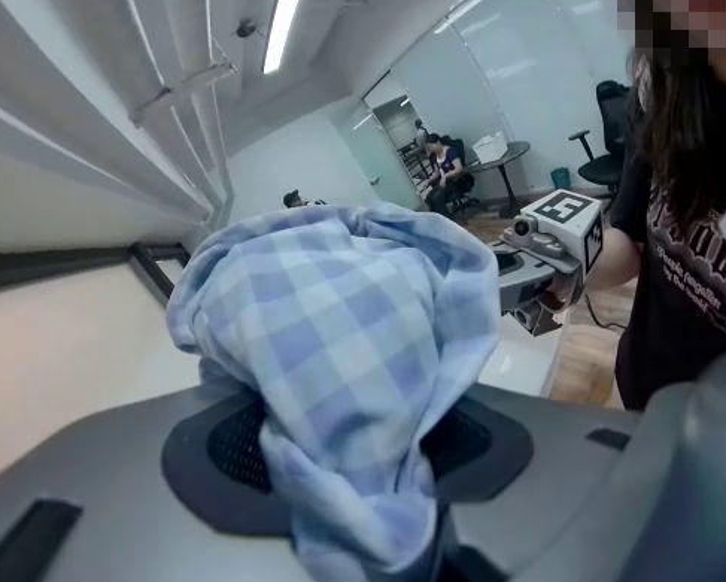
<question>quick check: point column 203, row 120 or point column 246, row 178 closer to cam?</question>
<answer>Point column 203, row 120</answer>
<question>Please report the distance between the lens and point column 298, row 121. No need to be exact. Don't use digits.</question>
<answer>Nine feet</answer>
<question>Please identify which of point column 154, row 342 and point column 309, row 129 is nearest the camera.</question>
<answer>Point column 154, row 342</answer>
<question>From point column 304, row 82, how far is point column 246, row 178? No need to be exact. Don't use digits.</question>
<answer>Six feet</answer>
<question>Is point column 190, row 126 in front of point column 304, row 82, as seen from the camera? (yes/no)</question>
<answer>Yes</answer>
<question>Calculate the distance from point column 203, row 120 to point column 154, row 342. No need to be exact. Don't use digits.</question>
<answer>Four feet</answer>
